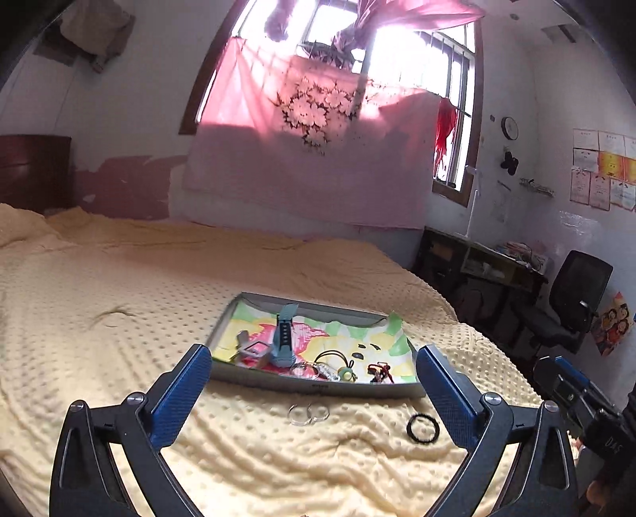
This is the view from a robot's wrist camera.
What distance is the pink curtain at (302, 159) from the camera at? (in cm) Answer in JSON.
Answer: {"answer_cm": 113.1}
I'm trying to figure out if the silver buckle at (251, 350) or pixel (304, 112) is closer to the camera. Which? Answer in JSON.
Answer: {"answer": "silver buckle at (251, 350)"}
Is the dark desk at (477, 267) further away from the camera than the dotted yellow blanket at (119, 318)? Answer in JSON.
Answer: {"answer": true}
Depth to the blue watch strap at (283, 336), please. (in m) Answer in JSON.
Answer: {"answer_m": 0.355}
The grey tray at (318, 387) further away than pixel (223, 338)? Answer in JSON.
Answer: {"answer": false}
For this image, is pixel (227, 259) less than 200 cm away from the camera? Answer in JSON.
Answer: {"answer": true}
